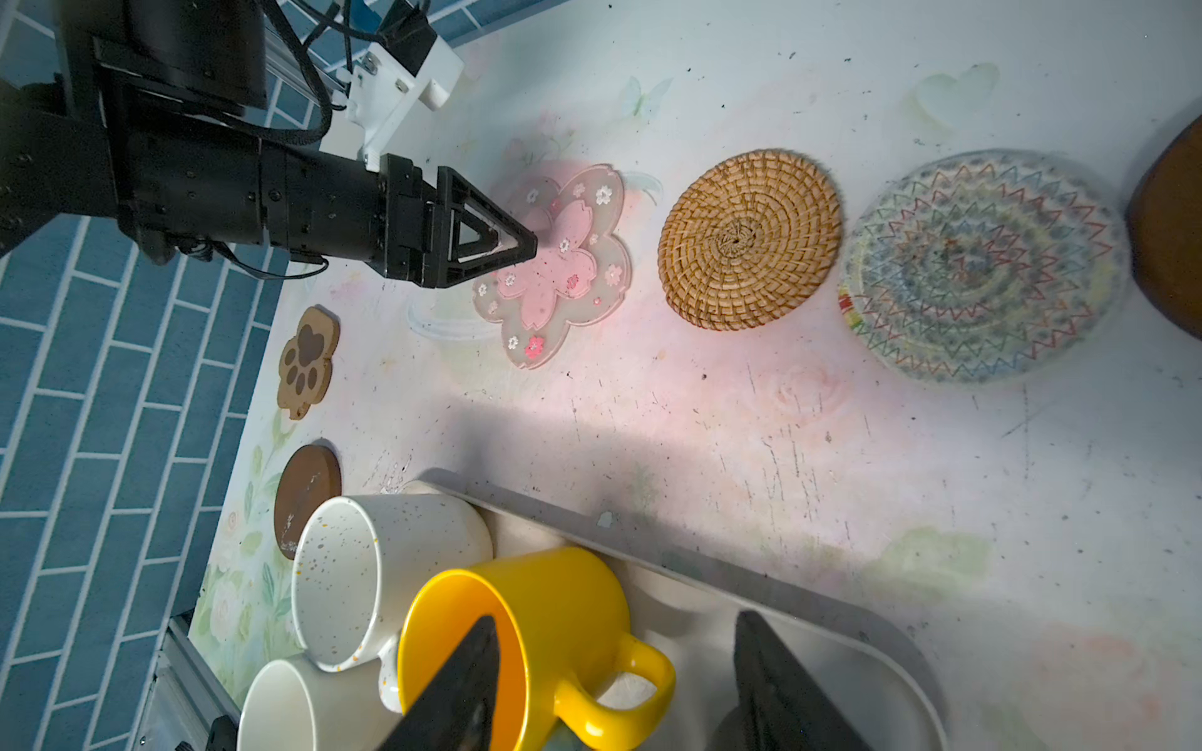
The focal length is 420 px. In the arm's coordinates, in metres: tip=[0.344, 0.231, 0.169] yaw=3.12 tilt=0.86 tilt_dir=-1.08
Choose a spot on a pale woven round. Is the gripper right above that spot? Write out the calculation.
Pale woven round: at (753, 228)
Spot straight below the gripper: (754, 561)
Error right in the image ~ 0.015 m
Error up in the image ~ 0.180 m
Image right, in the arm's axes = (cos(yaw), sin(yaw)) = (cos(3.12), sin(3.12)) = (-1.000, 0.022)
Image up, in the arm's axes = (-sin(yaw), cos(yaw)) = (-0.022, -1.000)
Move = error right * image right + error up * image up = 0.015 * (-1.000, 0.022) + 0.180 * (-0.022, -1.000) = (-0.019, -0.180) m
Target = tip + move = (0.344, 0.231) + (-0.019, -0.180) = (0.325, 0.051) m
Length of the move = sqrt((-0.019)**2 + (-0.180)**2) = 0.181 m
Lined up (within 0.02 m)? 0.181 >= 0.02, so no
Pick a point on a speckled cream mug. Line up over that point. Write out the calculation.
Speckled cream mug: at (348, 561)
Spot straight below the gripper: (754, 561)
Error right in the image ~ -0.256 m
Error up in the image ~ -0.011 m
Image right, in the arm's axes = (cos(yaw), sin(yaw)) = (cos(3.12), sin(3.12)) = (-1.000, 0.022)
Image up, in the arm's axes = (-sin(yaw), cos(yaw)) = (-0.022, -1.000)
Move = error right * image right + error up * image up = -0.256 * (-1.000, 0.022) + (-0.011) * (-0.022, -1.000) = (0.256, 0.005) m
Target = tip + move = (0.344, 0.231) + (0.256, 0.005) = (0.600, 0.236) m
Length of the move = sqrt(0.256**2 + 0.005**2) = 0.256 m
Lined up already (within 0.02 m)? 0.256 >= 0.02, so no
